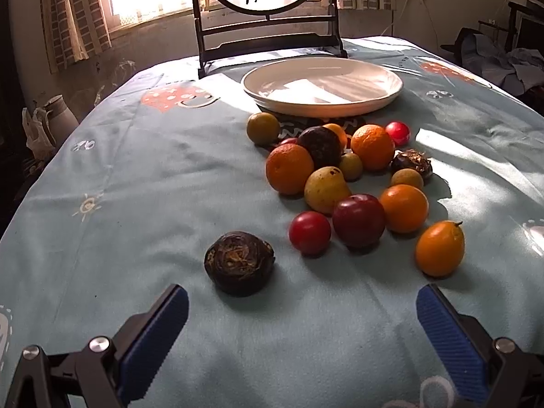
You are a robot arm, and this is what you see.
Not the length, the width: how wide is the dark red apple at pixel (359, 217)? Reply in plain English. Probably around 38 millimetres.
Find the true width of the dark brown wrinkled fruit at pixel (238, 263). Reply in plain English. It measures about 45 millimetres.
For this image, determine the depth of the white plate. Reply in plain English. Somewhere near 452 millimetres.
